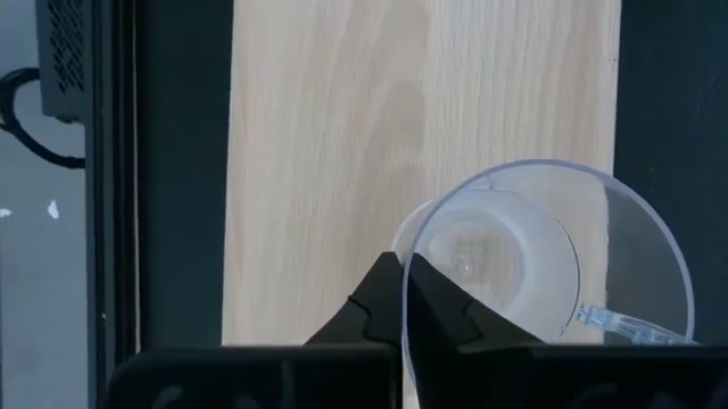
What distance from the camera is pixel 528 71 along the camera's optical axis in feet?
0.617

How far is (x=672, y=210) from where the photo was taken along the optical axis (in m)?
0.217

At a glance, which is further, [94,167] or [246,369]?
[94,167]

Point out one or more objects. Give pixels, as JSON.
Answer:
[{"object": "clear glass cup", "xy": [546, 261]}]

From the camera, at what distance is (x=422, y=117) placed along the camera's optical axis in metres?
0.194

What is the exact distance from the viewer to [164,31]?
0.252m

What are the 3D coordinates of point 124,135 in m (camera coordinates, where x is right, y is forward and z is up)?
(-0.161, 0.243, 0.048)

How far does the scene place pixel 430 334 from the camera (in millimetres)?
71

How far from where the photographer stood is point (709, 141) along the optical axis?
21.7 cm

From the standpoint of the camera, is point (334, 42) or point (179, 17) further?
point (179, 17)

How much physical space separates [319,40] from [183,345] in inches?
8.52

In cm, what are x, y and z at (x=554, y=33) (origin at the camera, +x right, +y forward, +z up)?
(9.6, 18.7, 9.0)

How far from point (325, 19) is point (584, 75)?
138 millimetres

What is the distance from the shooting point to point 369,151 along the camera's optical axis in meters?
0.196

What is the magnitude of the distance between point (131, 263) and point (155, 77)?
129 mm

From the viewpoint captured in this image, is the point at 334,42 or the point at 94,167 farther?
the point at 94,167

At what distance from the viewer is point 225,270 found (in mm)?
203
